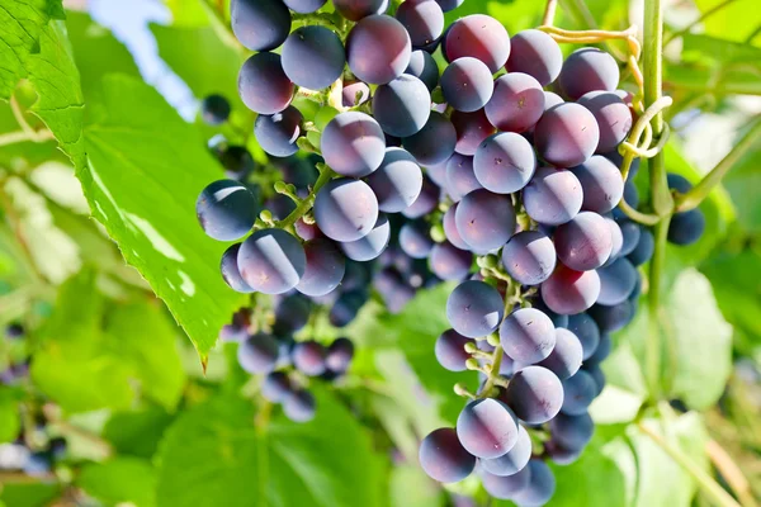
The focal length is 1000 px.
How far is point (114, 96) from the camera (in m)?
0.338
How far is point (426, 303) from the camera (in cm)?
38.4
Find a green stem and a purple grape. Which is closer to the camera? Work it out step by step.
Green stem: pixel (719, 170), depth ≈ 28.8 cm
Purple grape: pixel (272, 261), depth ≈ 22.5 cm
Compare the depths: 22.5 < 28.8
Closer to the camera: purple grape
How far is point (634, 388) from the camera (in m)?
0.376
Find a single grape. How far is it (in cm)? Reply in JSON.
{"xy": [378, 50], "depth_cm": 22.3}
